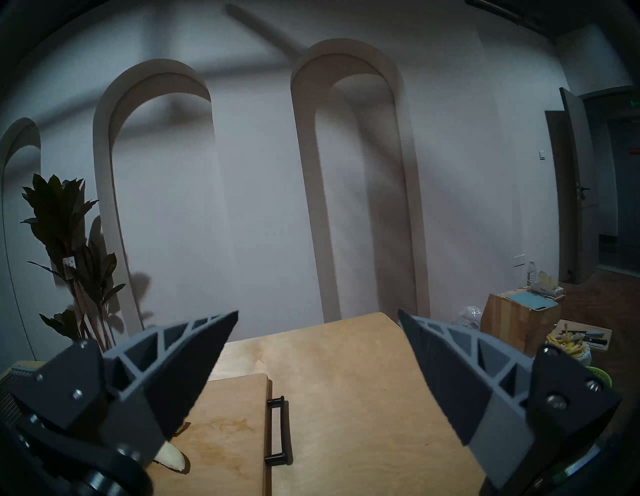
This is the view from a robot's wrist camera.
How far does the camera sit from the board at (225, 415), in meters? 0.337 meters
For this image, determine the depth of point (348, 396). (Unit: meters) 0.376 meters
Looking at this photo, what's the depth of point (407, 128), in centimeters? 165.0 centimeters
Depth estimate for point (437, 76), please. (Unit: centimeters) 157.9 centimeters
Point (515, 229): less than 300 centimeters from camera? yes
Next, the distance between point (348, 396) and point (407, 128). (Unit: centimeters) 178.0 centimeters
